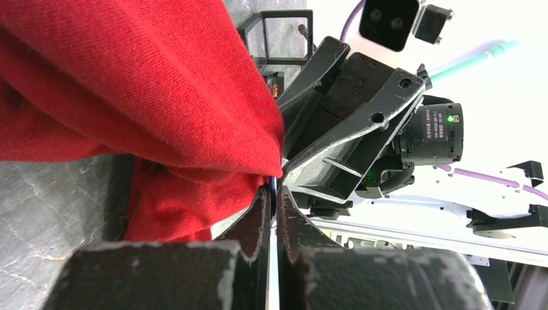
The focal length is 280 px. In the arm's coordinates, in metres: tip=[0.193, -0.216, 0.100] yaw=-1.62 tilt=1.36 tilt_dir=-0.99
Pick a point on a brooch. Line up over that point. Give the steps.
Brooch: at (274, 186)
Spot straight below the gripper: (213, 184)
Offset right in the picture: about -0.010 m (measured parallel to the ground, though from here the point appears right of the landing spot)
Offset up in the picture: about 0.006 m
Picture right, in the arm's axes = (cos(yaw), sin(yaw)) = (cos(-1.62), sin(-1.62)) = (-0.049, -0.999)
Picture up, in the arm's axes = (-sin(yaw), cos(yaw)) = (0.999, -0.049)
Move = offset right * picture right + offset up * picture up = -0.010 * (-0.049, -0.999) + 0.006 * (0.999, -0.049) = (0.006, 0.010) m
Goal = tip + move = (0.193, -0.216) + (0.006, 0.010) = (0.199, -0.206) m
Length of the move = sqrt(0.006^2 + 0.010^2) = 0.012 m
Lined up before the move (within 0.02 m)? 0.012 < 0.02, so yes
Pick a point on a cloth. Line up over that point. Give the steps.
Cloth: at (161, 84)
Spot straight below the gripper: (213, 184)
Offset right in the picture: about -0.062 m
Offset up in the picture: about 0.056 m
Picture right, in the arm's axes = (cos(yaw), sin(yaw)) = (cos(-1.62), sin(-1.62)) = (-0.049, -0.999)
Picture up, in the arm's axes = (-sin(yaw), cos(yaw)) = (0.999, -0.049)
Move = offset right * picture right + offset up * picture up = -0.062 * (-0.049, -0.999) + 0.056 * (0.999, -0.049) = (0.059, 0.059) m
Goal = tip + move = (0.193, -0.216) + (0.059, 0.059) = (0.252, -0.157) m
Length of the move = sqrt(0.059^2 + 0.059^2) = 0.083 m
Lined up before the move (within 0.02 m)? 0.083 >= 0.02, so no
